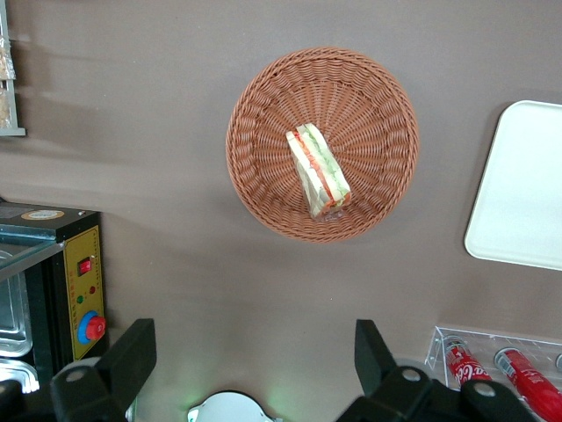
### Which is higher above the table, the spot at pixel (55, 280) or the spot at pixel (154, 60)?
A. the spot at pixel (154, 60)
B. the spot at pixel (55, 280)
B.

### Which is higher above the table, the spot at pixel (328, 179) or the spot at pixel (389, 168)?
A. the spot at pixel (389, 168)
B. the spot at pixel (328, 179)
B.

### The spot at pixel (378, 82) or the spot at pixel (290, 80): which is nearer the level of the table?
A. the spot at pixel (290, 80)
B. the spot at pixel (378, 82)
A.

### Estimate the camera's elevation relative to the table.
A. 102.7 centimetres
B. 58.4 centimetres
B.

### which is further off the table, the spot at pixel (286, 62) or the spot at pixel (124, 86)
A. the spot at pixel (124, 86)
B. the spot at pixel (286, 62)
B.

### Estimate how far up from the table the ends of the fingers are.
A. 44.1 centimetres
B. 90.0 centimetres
A.

